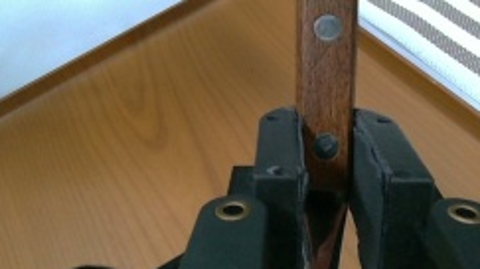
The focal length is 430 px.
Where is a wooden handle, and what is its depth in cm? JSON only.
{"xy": [332, 60], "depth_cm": 8.3}
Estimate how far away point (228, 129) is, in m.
0.255
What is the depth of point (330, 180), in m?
0.089
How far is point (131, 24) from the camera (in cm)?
35.5
